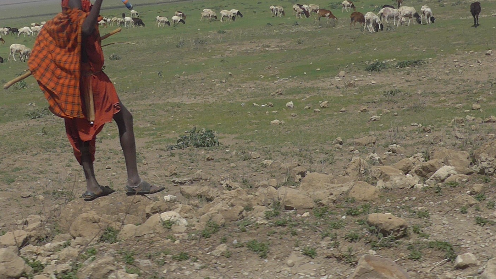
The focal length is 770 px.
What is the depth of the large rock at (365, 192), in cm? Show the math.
Endpoints: (348, 192), (379, 192)
Actual span: about 29.7 cm
Apparent span = 379 - 348 = 31 px
Distance from the camera = focal length * actual span / apparent span = 770 * 29.7 / 31 = 737.7 cm
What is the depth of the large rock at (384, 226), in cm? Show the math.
Endpoints: (367, 223), (407, 223)
Actual span: about 34.1 cm
Apparent span = 407 - 367 = 40 px
Distance from the camera = focal length * actual span / apparent span = 770 * 34.1 / 40 = 656.4 cm
